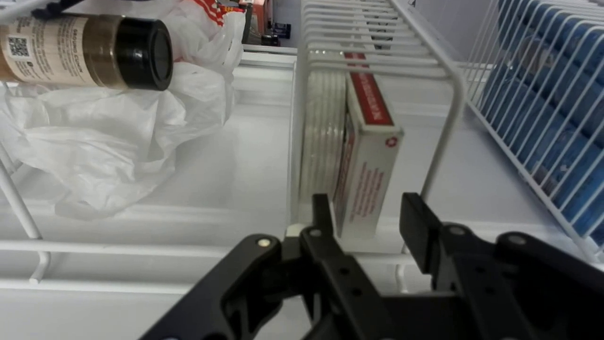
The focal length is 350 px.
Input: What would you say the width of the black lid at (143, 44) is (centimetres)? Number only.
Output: 4
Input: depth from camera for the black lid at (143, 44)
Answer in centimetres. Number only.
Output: 20
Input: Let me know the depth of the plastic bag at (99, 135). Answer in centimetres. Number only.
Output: 20
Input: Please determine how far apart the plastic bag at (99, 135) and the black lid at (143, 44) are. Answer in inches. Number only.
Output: 2
